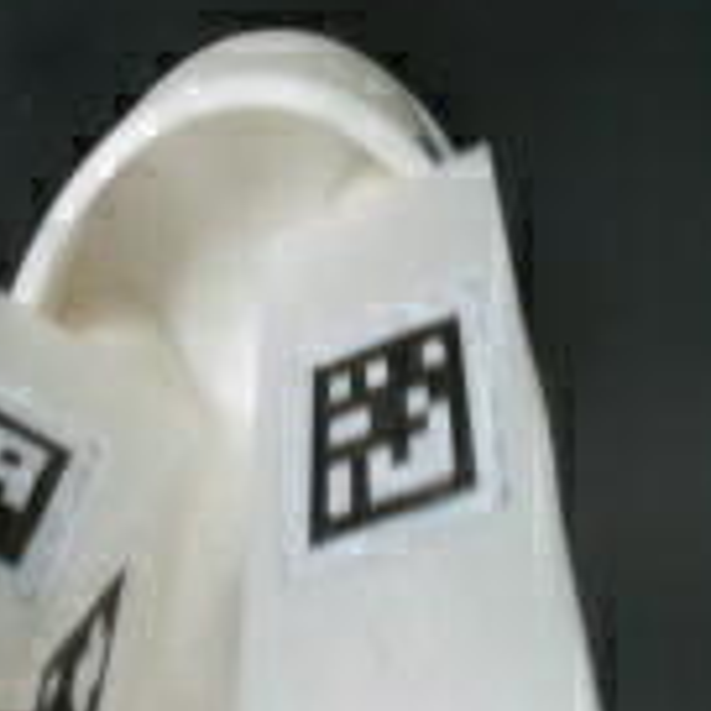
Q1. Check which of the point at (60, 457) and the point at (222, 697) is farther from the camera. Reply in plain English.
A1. Probably the point at (222, 697).

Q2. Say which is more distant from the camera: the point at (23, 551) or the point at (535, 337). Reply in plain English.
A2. the point at (535, 337)

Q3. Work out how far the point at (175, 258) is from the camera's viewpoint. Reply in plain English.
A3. Close to 15.8 centimetres.

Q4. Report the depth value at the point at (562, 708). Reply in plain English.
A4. Maybe 7.6 centimetres.

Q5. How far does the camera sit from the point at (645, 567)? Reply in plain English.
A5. Roughly 17.8 centimetres from the viewpoint.

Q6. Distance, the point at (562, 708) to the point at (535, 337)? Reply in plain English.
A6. They're about 9.7 centimetres apart.

